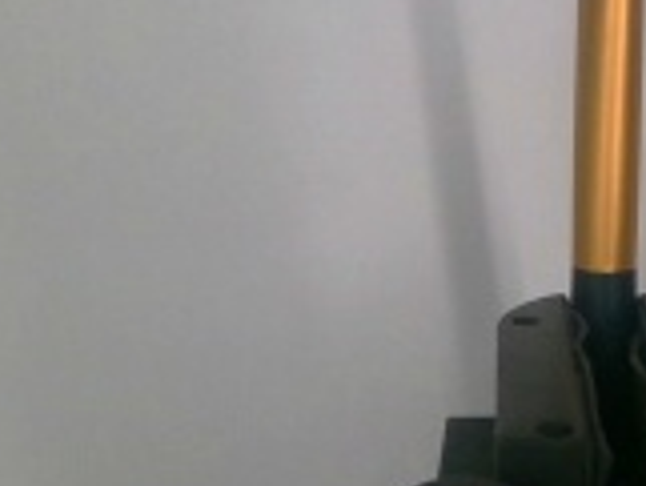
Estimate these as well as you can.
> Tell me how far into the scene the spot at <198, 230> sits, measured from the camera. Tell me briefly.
About 0.157 m from the camera.
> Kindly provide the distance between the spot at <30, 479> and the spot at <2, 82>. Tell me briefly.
approx 0.068 m
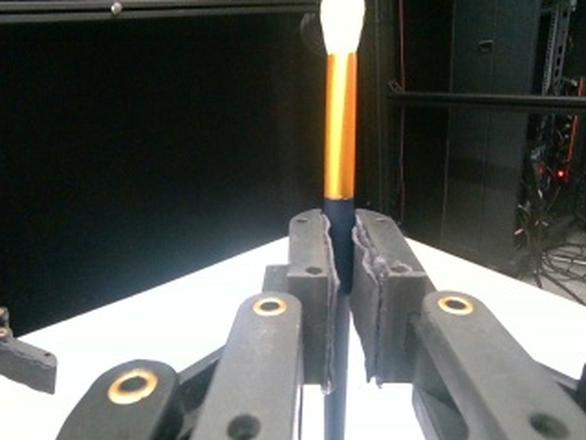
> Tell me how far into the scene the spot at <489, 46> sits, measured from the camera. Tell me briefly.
About 1.300 m from the camera.
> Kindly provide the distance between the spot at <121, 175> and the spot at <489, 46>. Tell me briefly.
approx 1.212 m
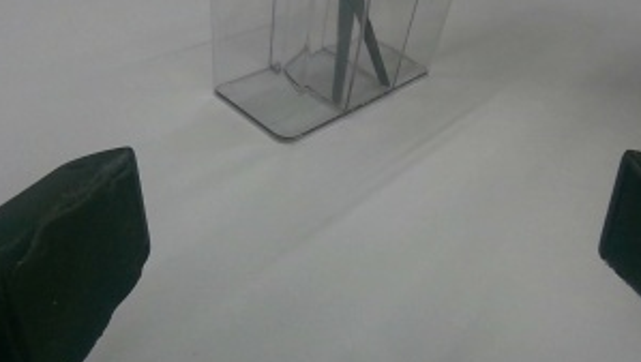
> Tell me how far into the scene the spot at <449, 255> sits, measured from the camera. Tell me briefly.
About 0.185 m from the camera.
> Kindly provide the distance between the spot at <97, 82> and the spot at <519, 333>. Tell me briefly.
approx 0.230 m
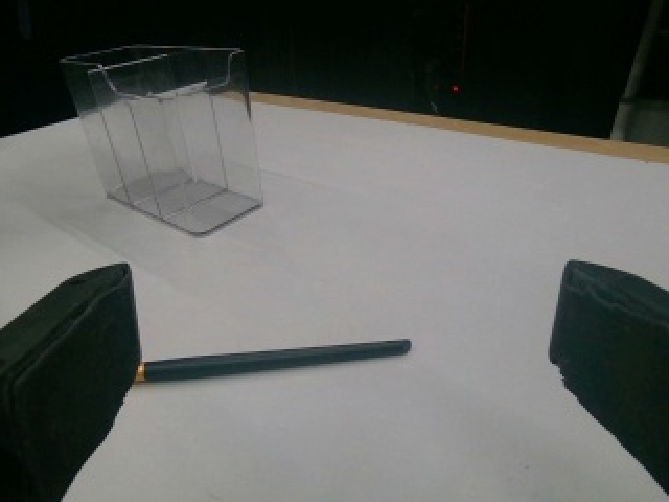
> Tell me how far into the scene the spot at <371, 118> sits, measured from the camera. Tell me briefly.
About 0.495 m from the camera.
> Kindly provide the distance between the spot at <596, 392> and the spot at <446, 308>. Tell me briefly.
approx 0.133 m
